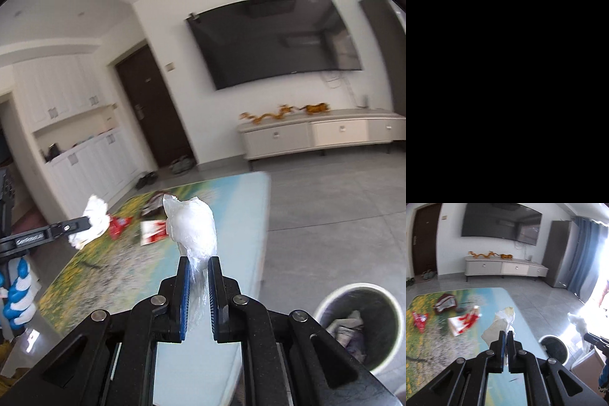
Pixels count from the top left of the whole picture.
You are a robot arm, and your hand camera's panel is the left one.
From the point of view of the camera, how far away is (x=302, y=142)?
142.0 cm

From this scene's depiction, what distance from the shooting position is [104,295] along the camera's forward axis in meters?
0.310

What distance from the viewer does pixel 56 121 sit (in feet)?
5.131

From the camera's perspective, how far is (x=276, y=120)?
4.834ft

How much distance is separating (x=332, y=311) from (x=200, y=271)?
1.417 feet

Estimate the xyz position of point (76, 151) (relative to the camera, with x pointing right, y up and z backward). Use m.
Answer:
(-1.452, 0.611, -1.829)

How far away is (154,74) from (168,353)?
9.585ft

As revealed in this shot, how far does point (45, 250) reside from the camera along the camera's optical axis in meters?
1.998

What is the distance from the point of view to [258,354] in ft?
0.146

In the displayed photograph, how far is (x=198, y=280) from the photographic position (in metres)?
0.112

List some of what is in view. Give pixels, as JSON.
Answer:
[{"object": "clear plastic bag", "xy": [191, 228]}, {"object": "round white-rimmed trash bin", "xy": [359, 325]}]

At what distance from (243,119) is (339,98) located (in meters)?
1.012

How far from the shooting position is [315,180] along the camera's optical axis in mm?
1218

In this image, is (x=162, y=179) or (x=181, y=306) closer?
(x=181, y=306)

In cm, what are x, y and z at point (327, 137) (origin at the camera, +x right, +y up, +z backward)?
(104.6, 56.5, -131.7)

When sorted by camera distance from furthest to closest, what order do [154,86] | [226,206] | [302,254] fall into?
[154,86], [302,254], [226,206]

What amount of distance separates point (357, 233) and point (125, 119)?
297.4 centimetres

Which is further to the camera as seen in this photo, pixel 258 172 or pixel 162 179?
pixel 162 179
